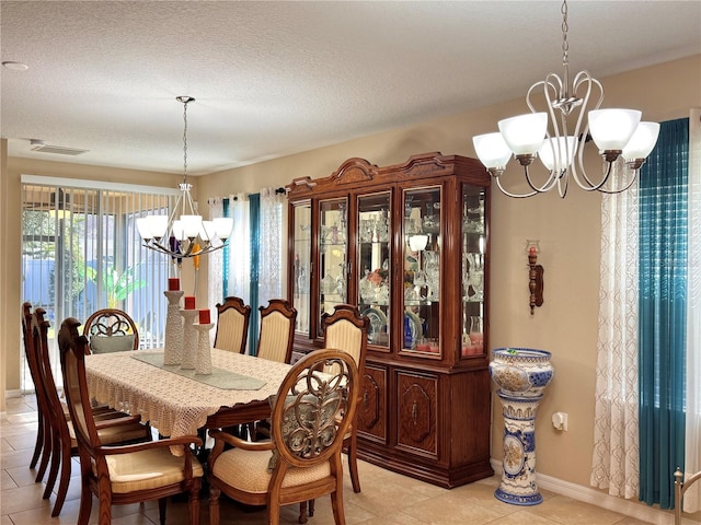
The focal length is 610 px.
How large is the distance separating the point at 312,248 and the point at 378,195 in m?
0.85

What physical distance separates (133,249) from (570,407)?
538 cm

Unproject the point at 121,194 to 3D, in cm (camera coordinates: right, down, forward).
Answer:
(-273, -81, 723)

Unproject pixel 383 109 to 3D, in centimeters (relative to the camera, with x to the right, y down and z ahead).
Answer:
(25, -112, 447)

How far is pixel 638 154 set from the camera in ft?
7.34

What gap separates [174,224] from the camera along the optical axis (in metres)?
4.33

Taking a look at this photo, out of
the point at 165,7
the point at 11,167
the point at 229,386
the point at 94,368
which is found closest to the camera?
the point at 165,7

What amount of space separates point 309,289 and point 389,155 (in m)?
1.33

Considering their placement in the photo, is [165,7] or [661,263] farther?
[661,263]

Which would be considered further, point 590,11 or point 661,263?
point 661,263

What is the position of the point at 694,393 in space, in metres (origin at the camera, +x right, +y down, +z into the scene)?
(1.78, 0.68, 3.13)

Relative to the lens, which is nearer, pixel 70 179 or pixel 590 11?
pixel 590 11

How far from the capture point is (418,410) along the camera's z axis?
164 inches

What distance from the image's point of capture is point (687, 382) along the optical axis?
125 inches

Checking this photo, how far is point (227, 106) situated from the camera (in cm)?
438

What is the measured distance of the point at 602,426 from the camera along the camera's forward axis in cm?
355

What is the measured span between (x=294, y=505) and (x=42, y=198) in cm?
484

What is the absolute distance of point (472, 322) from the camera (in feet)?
13.8

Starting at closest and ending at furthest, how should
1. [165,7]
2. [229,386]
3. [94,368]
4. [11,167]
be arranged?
[165,7] → [229,386] → [94,368] → [11,167]

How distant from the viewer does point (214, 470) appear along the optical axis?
2932 mm

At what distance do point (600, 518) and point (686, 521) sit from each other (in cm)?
43

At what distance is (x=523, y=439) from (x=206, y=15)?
9.75 feet

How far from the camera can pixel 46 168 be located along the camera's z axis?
6742 millimetres
